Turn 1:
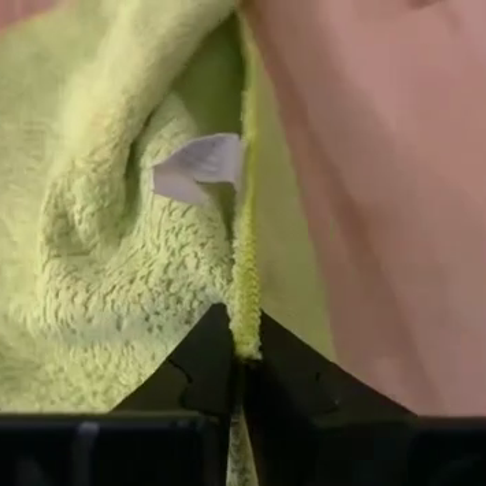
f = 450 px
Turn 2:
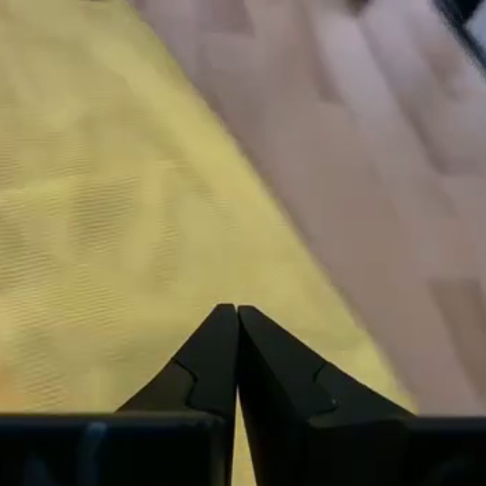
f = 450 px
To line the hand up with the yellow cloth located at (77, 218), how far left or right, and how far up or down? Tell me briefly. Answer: Shift it 0.066 metres left and 0.002 metres up.
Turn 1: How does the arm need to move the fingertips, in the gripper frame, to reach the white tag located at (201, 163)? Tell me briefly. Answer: 0.010 metres left, 0.031 metres up and 0.062 metres forward, relative to the hand.
